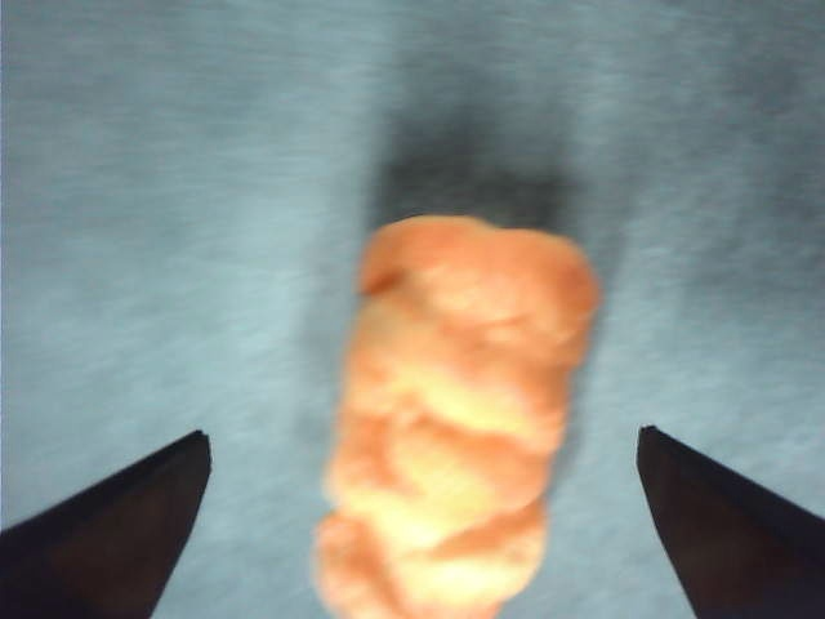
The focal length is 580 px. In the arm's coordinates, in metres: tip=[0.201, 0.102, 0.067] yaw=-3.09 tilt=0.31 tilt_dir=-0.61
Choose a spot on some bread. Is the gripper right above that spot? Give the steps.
Bread: pixel (451, 427)
Going straight down, the gripper lands at: (433, 437)
Gap right in the image ~ 0.004 m
Gap up in the image ~ 0.003 m
Image right, in the arm's axes = (cos(yaw), sin(yaw)) = (cos(-3.09), sin(-3.09)) = (-0.999, -0.052)
Image up, in the arm's axes = (-sin(yaw), cos(yaw)) = (0.052, -0.999)
Move = gap right * image right + gap up * image up = 0.004 * (-0.999, -0.052) + 0.003 * (0.052, -0.999) = (-0.004, -0.003) m
Goal = tip + move = (0.201, 0.102) + (-0.004, -0.003) = (0.197, 0.099) m
Distance to move = sqrt((-0.004)**2 + (-0.003)**2) = 0.005 m
Lined up (within 0.02 m)? 0.005 < 0.02, so yes
